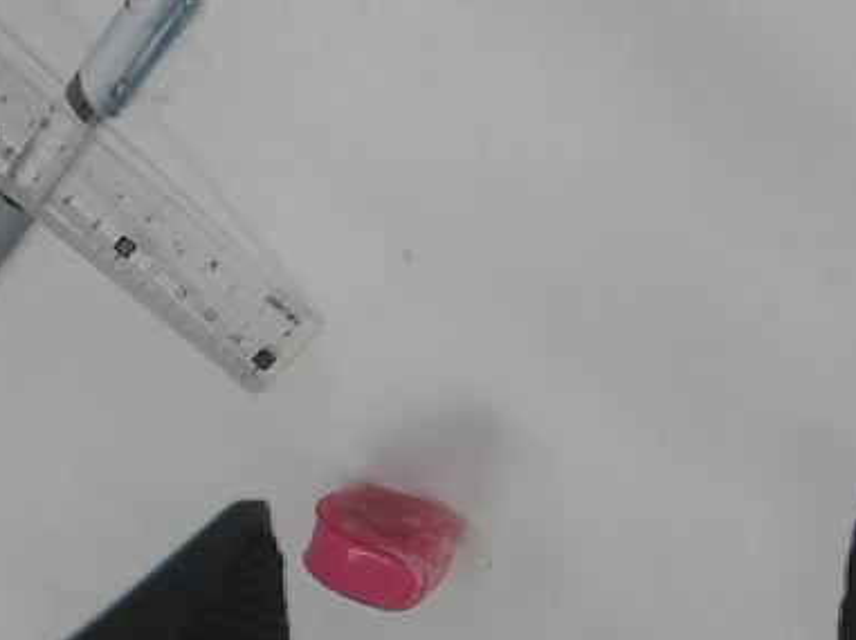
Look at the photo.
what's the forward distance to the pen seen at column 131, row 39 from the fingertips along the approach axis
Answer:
I'd say 8.3 inches.
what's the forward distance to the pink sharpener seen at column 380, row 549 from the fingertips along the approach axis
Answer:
I'd say 5.7 inches.
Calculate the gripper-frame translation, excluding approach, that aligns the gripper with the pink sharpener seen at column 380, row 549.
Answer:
1.8 inches to the left and 4.4 inches down, roughly.
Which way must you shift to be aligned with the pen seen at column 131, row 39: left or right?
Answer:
Hmm, left.
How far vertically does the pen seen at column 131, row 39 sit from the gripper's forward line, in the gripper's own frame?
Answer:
You need 0.4 inches up.
